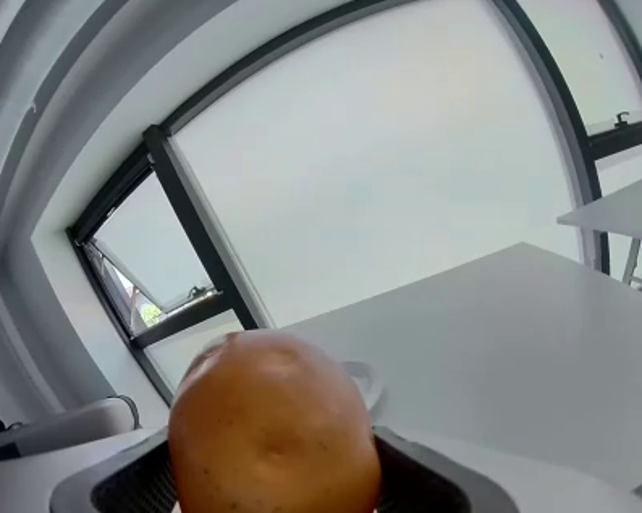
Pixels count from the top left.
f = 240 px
Query: Which of the two, the food at column 274, row 455 or the point at column 235, row 313, is further from the camera?
Result: the point at column 235, row 313
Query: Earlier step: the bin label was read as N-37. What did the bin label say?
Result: N-37
Query: Which sits in front relative to the camera, the point at column 52, row 201 or the point at column 401, row 350?
Result: the point at column 401, row 350
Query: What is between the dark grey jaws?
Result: A round, shiny brown object
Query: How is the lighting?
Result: The scene is brightly lit by daylight from the large windows.
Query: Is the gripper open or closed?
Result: The gripper is not fully closed, as its dark jaws are spread apart.
